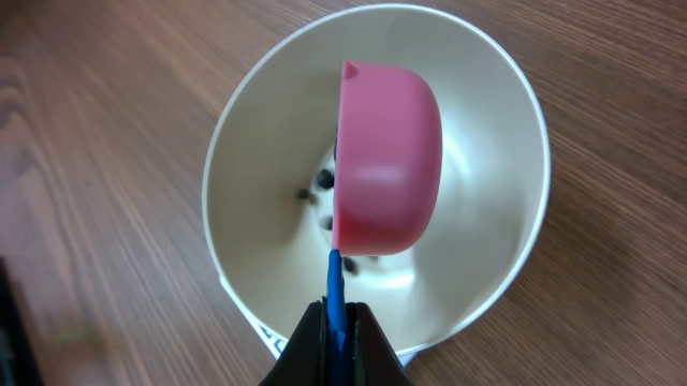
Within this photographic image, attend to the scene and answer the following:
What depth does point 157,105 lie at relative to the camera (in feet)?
1.27

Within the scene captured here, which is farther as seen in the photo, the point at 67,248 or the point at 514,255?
the point at 67,248

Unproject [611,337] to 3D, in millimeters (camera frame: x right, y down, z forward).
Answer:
(148, 79, 188)

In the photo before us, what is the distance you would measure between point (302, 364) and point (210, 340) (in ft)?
0.90

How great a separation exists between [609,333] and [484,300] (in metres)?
0.12

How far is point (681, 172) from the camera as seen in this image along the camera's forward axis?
0.620 ft

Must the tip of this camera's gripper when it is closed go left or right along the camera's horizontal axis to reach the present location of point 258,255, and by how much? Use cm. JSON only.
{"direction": "left", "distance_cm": 4.7}

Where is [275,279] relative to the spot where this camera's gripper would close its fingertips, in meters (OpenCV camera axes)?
(-0.036, 0.014, 0.101)

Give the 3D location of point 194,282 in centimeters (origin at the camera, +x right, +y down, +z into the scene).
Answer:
(-13.2, 8.2, 31.5)

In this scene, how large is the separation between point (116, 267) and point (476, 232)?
36.0 centimetres

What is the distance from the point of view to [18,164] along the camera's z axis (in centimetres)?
49.3

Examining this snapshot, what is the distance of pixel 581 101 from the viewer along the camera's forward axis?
0.706 feet

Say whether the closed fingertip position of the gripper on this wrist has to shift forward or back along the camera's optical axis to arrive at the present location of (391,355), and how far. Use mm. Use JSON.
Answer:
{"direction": "back", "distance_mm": 29}

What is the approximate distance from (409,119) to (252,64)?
0.28 metres

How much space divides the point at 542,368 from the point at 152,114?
421mm

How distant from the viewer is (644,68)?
0.20 m

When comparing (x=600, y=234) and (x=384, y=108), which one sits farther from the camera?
(x=600, y=234)

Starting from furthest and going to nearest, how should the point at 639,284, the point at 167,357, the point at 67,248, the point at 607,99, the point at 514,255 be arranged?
the point at 67,248
the point at 167,357
the point at 607,99
the point at 639,284
the point at 514,255

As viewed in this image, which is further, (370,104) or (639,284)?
(639,284)

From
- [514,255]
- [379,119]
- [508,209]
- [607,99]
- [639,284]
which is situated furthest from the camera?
[607,99]

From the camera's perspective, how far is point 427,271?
194 millimetres

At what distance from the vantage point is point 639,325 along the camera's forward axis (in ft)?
0.60

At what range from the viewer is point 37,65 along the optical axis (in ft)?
1.73

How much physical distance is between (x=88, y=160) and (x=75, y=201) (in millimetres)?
52

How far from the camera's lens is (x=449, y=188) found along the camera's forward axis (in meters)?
0.20

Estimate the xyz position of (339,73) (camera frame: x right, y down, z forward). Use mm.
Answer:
(0, -71, 208)

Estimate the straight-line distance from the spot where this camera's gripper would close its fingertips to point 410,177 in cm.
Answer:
4.5
